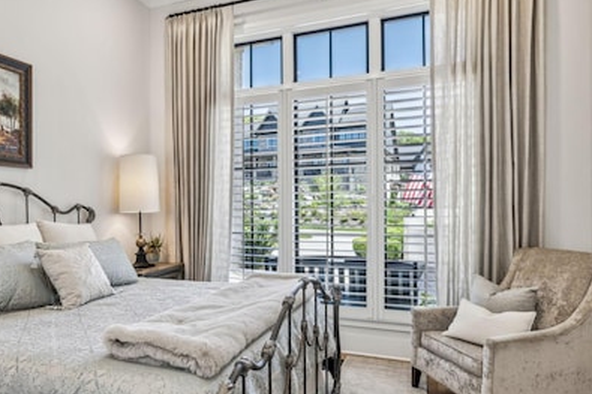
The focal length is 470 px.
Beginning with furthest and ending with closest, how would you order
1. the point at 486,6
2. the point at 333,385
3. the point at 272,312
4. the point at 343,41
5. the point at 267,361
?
1. the point at 343,41
2. the point at 486,6
3. the point at 333,385
4. the point at 272,312
5. the point at 267,361

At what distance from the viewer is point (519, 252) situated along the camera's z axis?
3.45 metres

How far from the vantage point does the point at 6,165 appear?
293cm

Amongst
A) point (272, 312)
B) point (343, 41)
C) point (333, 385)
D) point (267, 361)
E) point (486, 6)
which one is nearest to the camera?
point (267, 361)

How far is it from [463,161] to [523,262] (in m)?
0.83

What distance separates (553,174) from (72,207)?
3.57 m

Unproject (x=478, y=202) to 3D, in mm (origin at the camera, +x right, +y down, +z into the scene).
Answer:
(1307, 49, 3632)

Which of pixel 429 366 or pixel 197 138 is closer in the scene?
pixel 429 366

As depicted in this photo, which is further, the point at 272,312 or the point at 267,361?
the point at 272,312

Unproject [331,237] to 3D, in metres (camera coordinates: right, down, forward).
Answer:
(0.30, 0.35, 4.14)

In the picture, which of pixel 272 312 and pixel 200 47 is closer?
pixel 272 312

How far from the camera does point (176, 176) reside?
4.42 meters

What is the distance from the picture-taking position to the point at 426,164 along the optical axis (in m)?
3.92

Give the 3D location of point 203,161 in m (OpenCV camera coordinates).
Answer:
(-0.88, -0.34, 4.34)

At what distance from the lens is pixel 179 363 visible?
1422mm

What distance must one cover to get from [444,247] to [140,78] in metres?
3.15

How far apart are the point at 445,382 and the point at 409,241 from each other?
125 cm

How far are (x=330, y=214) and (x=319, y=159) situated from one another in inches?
19.6

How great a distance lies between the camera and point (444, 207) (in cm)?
374

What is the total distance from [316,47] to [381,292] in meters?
2.27

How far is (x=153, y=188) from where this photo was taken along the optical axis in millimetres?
3991

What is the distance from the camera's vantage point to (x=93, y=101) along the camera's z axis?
380 cm

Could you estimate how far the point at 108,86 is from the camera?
399 cm
